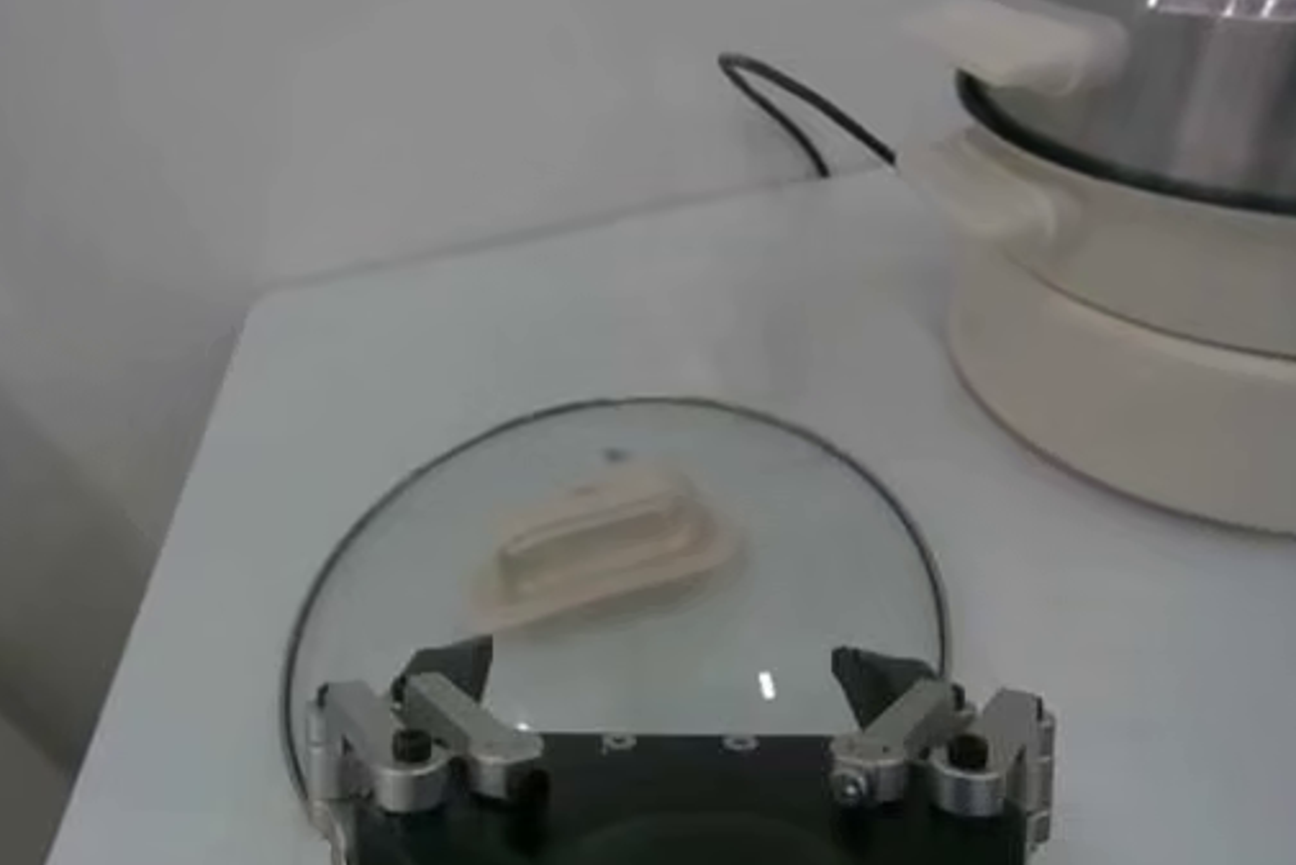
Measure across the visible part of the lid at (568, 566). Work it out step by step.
Real span ≈ 27.9 cm
Edge pixels: (326, 567), (932, 565)
Apparent span = sqrt((932 - 326)^2 + (567 - 565)^2) = 606 px
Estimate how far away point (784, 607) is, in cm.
35.0
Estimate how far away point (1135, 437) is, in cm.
34.4
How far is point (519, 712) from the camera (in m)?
0.331
